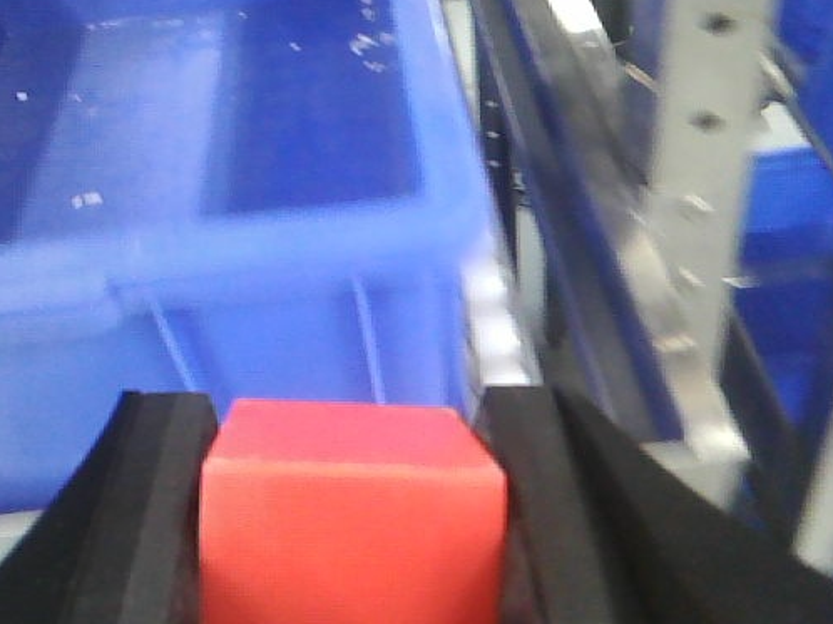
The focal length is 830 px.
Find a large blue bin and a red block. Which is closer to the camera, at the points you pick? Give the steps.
Large blue bin: at (141, 139), depth ≈ 59.2 cm
Red block: at (353, 517), depth ≈ 8.6 cm
Depths: 8.6 < 59.2
Closer to the camera: red block
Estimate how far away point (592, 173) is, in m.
0.493
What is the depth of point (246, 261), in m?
0.251
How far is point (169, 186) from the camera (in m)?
0.553
